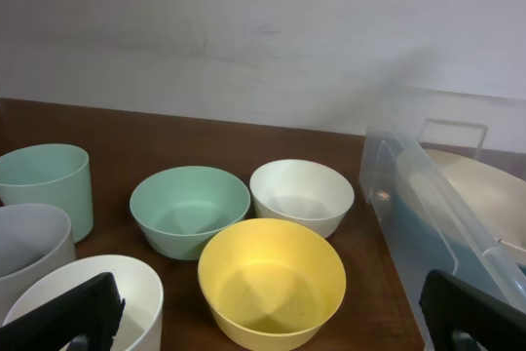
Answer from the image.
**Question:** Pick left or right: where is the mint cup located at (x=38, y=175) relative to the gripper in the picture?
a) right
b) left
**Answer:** b

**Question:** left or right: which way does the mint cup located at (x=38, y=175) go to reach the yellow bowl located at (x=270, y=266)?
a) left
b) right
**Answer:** b

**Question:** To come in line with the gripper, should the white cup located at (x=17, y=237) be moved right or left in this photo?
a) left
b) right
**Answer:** b

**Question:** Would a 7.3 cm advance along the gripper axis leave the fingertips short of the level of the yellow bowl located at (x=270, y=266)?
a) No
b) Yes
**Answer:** b

